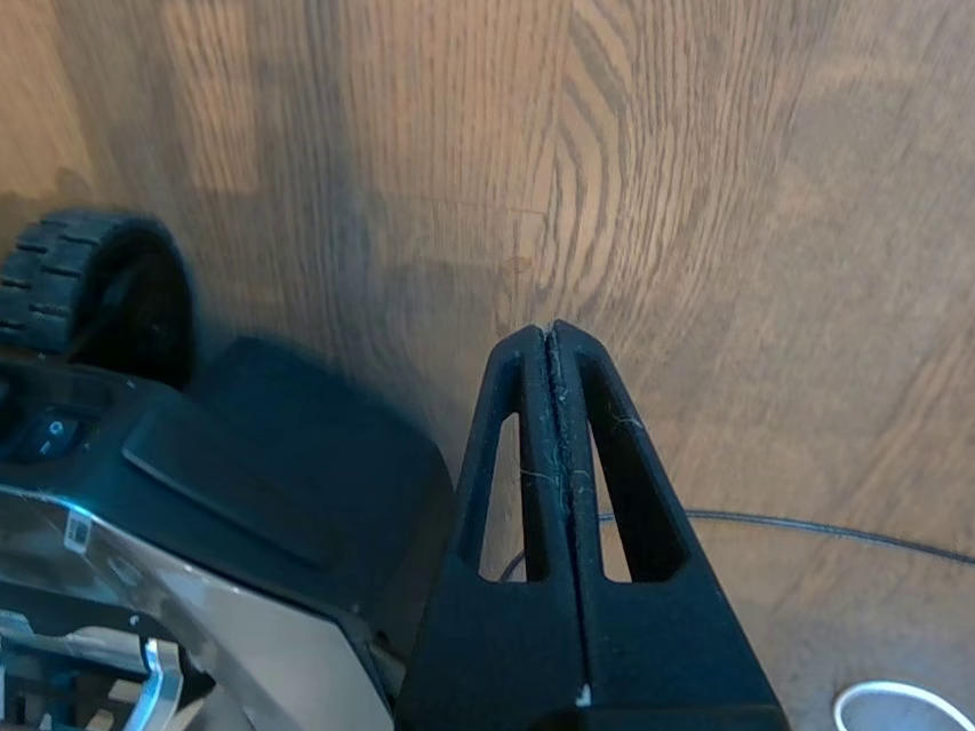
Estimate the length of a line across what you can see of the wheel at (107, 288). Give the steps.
Real size ≈ 12.5 cm
Endpoints: (3, 264), (192, 308)
Size in the image = sqrt((192 - 3)^2 + (308 - 264)^2) = 194 px
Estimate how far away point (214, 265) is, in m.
0.530
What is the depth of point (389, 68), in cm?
40.8
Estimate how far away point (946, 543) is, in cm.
55.8
